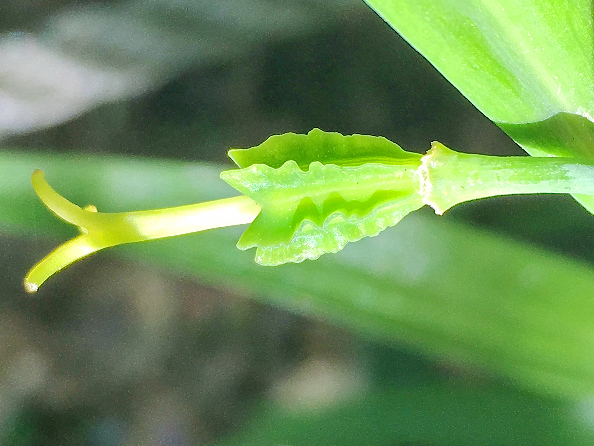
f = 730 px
**Question:** What is the depth value of the slender stalk located at column 129, row 225? Reply in plain English.
**Answer:** Estimated at 4.7 centimetres.

**Question:** i need the depth for the green winged seed pod located at column 322, row 192
Reply in plain English.
**Answer:** Maybe 4.5 centimetres.

**Question:** Could you estimate how far pixel column 429, row 21 is from the camera? Reply in plain English.
**Answer:** Pixel column 429, row 21 sits about 5.0 centimetres away.

**Question:** I want to know how far pixel column 294, row 210 is from the camera. Reply in plain English.
**Answer:** Around 4.5 centimetres.

**Question:** what is distance of pixel column 497, row 71 to the camera
Reply in plain English.
**Answer:** That's 5.1 centimetres.

**Question:** Q: distance between the green winged seed pod located at column 322, row 192 and the slender stalk located at column 129, row 225? Reply in plain English.
**Answer:** About 1.3 centimetres apart.

